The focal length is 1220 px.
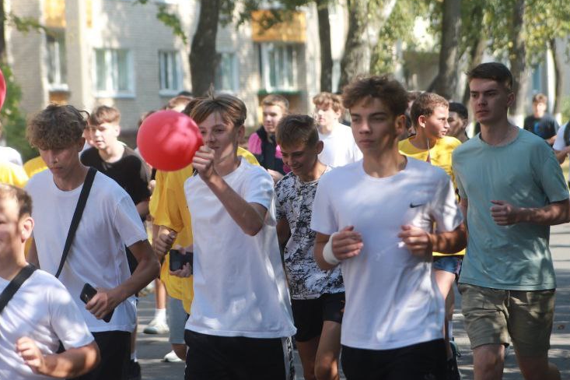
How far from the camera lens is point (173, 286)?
6965 millimetres

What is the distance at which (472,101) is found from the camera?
616 cm

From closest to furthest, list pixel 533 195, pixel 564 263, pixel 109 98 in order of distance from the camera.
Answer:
pixel 533 195, pixel 564 263, pixel 109 98

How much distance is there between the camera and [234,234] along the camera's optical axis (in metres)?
5.54

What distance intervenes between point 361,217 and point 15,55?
119 feet

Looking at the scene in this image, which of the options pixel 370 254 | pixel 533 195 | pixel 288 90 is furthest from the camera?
pixel 288 90

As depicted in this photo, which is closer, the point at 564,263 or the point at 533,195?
the point at 533,195

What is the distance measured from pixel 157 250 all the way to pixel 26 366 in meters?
1.75

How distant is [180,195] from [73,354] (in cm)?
234

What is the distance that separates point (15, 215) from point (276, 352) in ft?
5.21

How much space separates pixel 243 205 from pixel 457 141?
169 inches

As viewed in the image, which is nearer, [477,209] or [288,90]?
[477,209]

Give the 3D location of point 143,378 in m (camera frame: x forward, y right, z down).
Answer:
(9.42, -1.08, 1.44)

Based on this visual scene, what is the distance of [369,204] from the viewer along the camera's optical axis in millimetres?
4943

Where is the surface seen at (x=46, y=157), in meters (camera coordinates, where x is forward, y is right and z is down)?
(5.53, -1.08, -0.15)

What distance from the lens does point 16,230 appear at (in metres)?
4.43

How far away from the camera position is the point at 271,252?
5647mm

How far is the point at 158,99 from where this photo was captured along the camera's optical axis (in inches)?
1759

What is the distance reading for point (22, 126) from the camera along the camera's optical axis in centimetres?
2507

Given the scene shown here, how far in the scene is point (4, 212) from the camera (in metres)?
4.41

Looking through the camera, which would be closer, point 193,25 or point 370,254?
point 370,254

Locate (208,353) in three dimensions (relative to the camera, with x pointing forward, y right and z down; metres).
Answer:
(5.47, -0.34, 0.73)

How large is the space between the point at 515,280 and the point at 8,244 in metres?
2.78
